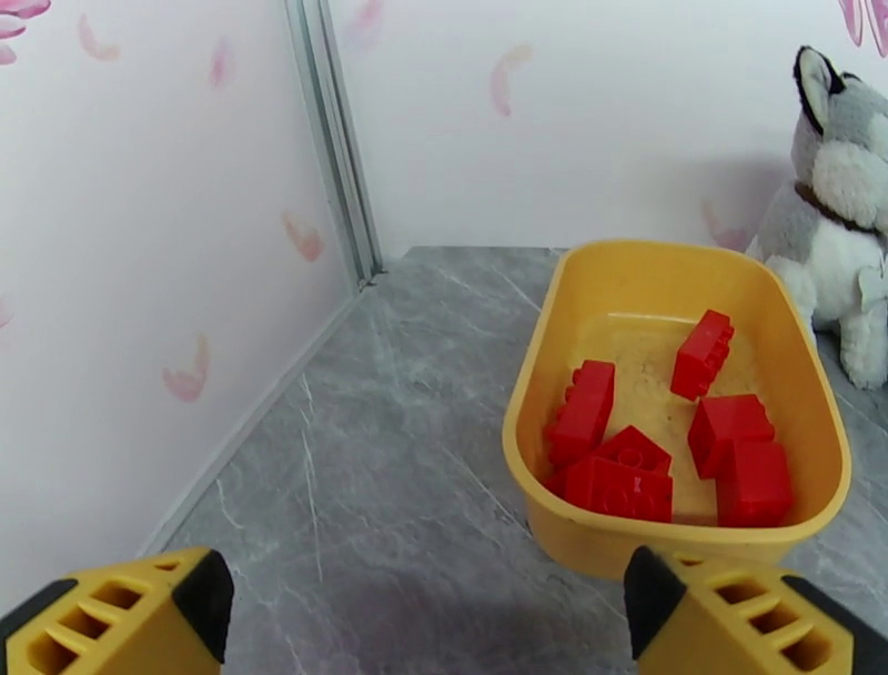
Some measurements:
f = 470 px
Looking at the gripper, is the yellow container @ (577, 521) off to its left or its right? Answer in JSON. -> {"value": "right"}
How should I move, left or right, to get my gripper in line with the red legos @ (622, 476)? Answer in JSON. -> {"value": "right"}
